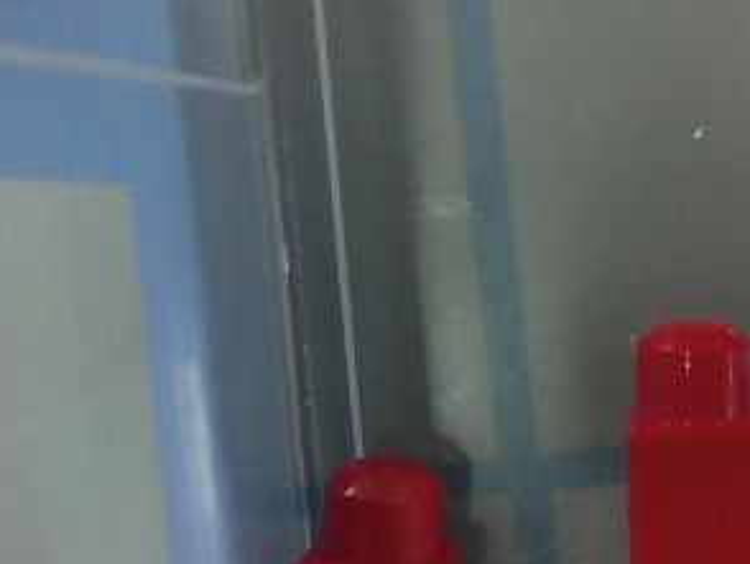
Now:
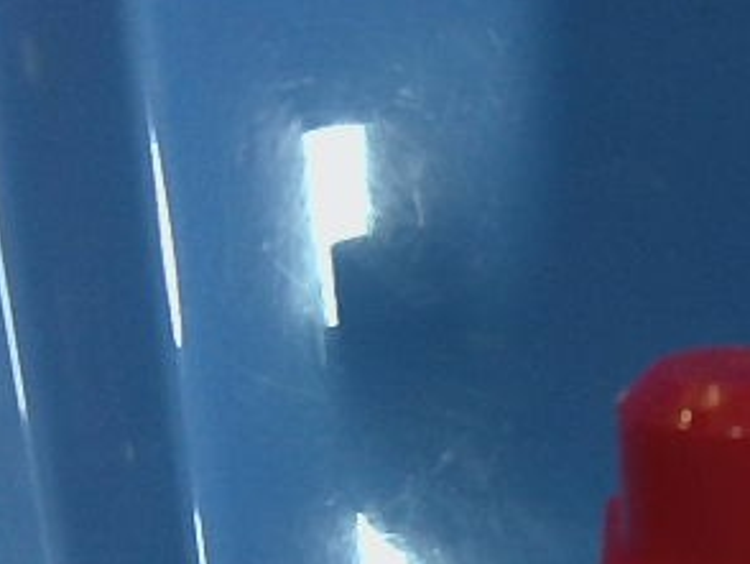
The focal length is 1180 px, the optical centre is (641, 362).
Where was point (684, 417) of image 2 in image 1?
moved
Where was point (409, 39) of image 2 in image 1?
out of view
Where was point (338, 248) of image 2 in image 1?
out of view
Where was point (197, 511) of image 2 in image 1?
out of view
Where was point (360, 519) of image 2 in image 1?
out of view
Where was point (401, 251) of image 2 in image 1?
out of view
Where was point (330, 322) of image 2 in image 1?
out of view
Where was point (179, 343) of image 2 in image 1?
out of view
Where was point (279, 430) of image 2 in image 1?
out of view
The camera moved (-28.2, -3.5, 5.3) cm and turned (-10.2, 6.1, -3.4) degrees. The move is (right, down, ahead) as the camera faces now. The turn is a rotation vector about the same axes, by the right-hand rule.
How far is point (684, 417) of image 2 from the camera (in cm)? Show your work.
Match in image 1: it moved, so can't triangulate
Depth by eye ≈ 13.0 cm
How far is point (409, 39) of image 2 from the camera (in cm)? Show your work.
Match in image 1: out of view, so can't triangulate
Depth by eye ≈ 17.5 cm
